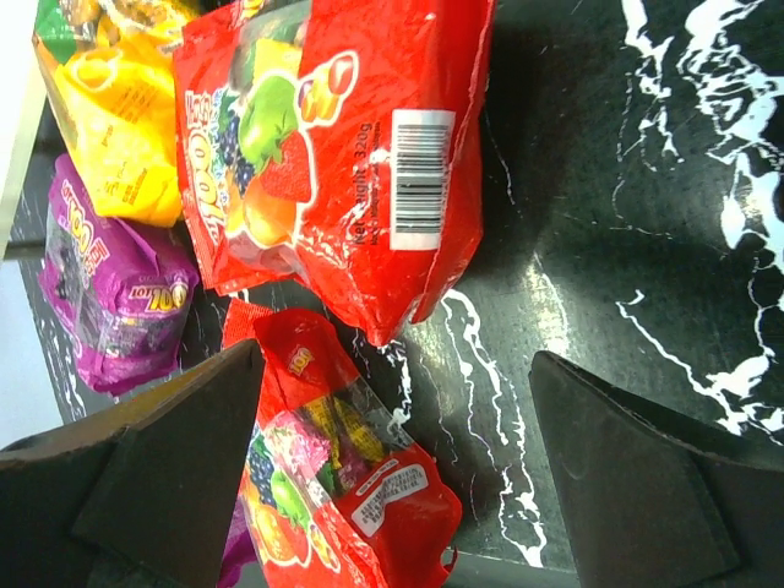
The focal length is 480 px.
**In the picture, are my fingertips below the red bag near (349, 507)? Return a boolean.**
false

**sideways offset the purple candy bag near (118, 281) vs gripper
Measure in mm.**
left 182

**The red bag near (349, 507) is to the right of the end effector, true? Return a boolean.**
false

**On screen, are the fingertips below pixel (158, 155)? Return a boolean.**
true

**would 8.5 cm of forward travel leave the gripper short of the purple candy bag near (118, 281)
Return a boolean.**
true

